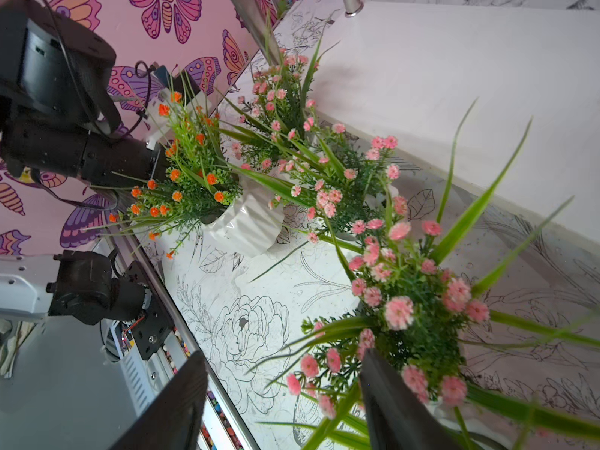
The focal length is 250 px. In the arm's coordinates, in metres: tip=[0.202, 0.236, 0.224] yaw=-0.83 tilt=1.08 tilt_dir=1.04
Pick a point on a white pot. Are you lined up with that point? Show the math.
White pot: at (245, 230)
Spot straight below the gripper: (331, 370)
Gap right in the image ≈ -0.114 m
Gap up in the image ≈ 0.138 m
Image right, in the arm's axes = (cos(yaw), sin(yaw)) = (cos(-0.83), sin(-0.83)) = (0.675, -0.738)
Image up, in the arm's axes = (-sin(yaw), cos(yaw)) = (0.738, 0.675)
Move = gap right * image right + gap up * image up = -0.114 * (0.675, -0.738) + 0.138 * (0.738, 0.675) = (0.025, 0.177) m
Target = tip + move = (0.202, 0.236) + (0.025, 0.177) = (0.227, 0.413) m
Length of the move = sqrt(0.025^2 + 0.177^2) = 0.179 m
Lined up (within 0.02 m)? 0.179 >= 0.02, so no
